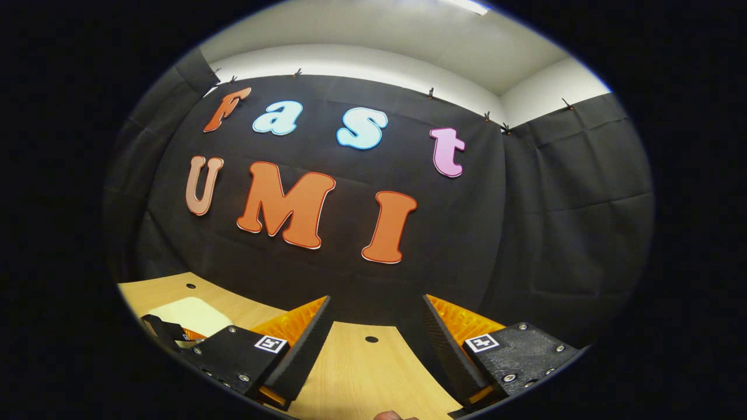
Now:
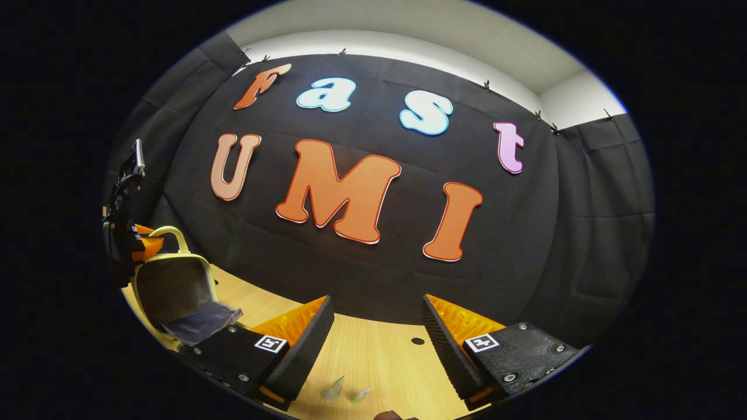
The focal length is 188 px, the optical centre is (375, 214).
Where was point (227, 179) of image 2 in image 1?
[199, 197]
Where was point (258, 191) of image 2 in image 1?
[222, 207]
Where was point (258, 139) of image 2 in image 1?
[221, 161]
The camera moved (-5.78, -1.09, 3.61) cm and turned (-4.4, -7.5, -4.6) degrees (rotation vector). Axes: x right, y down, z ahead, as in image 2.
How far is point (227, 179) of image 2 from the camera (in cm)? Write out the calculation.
Same point in image 1: (199, 197)
Lens distortion: too large to triangulate
Estimated depth ≈ 52.9 cm
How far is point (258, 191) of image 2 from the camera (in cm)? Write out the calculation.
Same point in image 1: (222, 207)
Lens distortion: too large to triangulate
Estimated depth ≈ 54.9 cm
